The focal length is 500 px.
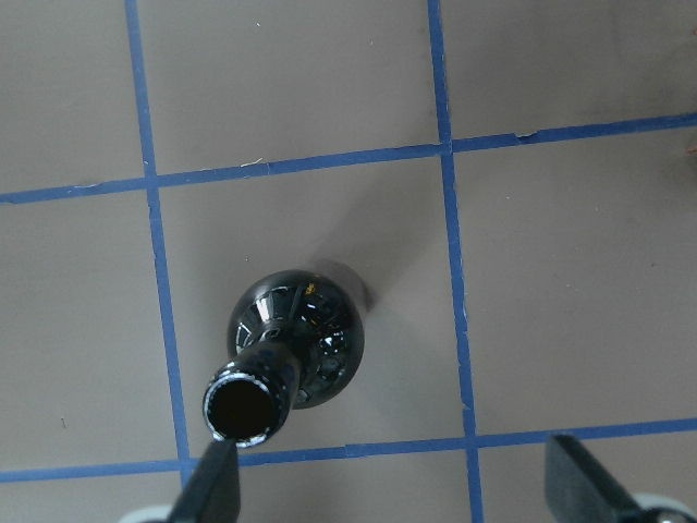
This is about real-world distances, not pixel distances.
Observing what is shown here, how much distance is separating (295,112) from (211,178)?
3.40 inches

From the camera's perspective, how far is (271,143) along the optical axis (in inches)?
15.97

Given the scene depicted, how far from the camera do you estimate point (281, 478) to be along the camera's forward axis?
422 millimetres

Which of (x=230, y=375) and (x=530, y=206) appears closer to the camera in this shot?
(x=230, y=375)

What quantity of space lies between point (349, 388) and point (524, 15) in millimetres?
325

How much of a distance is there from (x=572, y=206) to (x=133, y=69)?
0.369 m

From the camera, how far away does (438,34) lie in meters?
0.392

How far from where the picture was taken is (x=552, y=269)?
398mm

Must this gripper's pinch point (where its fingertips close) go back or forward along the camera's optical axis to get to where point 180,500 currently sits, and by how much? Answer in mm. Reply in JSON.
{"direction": "back", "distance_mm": 46}

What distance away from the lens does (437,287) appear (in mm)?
404

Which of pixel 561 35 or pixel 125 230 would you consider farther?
pixel 125 230

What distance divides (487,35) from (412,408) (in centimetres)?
30.1

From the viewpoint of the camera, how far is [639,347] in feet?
1.304

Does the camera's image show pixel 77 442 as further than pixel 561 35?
Yes

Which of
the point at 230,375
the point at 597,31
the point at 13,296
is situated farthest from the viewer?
the point at 13,296

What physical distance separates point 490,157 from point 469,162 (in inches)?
0.65

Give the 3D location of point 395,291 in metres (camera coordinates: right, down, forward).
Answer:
(0.033, 0.027, 0.407)

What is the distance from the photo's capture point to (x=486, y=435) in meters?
0.410

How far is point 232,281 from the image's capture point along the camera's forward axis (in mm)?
415

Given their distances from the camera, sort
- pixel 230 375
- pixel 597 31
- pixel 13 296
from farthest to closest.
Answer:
pixel 13 296
pixel 597 31
pixel 230 375

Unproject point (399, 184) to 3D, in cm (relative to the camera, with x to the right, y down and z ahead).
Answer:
(3.5, -5.9, 40.1)

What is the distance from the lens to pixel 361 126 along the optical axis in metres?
0.400

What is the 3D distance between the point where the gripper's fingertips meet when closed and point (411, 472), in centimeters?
28.3

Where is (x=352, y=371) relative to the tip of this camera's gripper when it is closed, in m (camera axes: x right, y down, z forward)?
(-0.012, -0.003, 0.095)

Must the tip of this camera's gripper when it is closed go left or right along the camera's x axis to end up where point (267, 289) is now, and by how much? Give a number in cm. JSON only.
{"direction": "left", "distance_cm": 5.5}

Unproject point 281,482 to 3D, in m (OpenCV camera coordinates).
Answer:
(-0.062, 0.188, 0.422)

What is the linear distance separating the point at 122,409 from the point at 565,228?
39.5 centimetres
